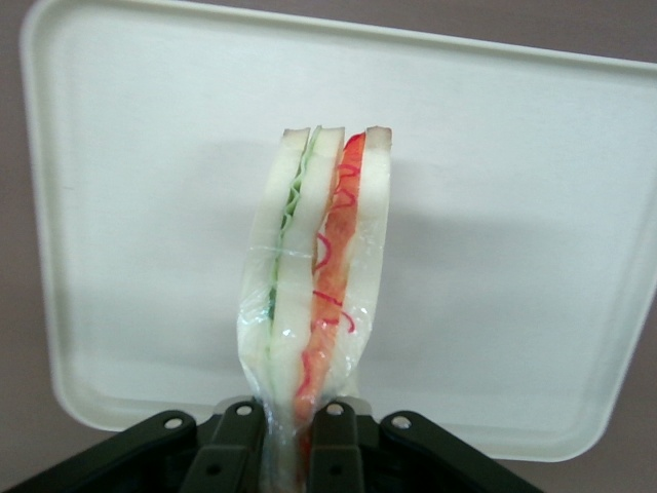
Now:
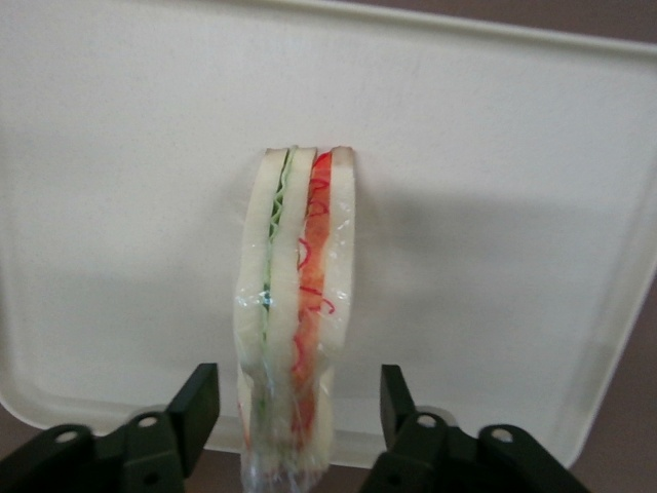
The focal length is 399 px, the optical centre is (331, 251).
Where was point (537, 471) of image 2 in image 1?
on the gripper
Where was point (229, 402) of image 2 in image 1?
hidden
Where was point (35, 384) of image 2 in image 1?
[95, 387]
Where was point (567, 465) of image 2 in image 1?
[591, 441]
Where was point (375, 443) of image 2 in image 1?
hidden
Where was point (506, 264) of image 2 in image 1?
[536, 256]
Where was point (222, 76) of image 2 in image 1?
[287, 94]
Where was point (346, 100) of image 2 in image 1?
[397, 114]
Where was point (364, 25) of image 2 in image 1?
[414, 49]
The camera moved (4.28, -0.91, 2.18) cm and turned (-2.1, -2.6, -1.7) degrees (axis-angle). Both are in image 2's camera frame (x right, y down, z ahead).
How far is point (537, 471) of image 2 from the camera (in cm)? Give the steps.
Match in image 1: it moves with the camera, so can't triangulate
Depth by eye ~ 9.1 cm
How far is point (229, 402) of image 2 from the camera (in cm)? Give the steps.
Match in image 1: hidden, so can't triangulate
Depth by eye ~ 26.2 cm
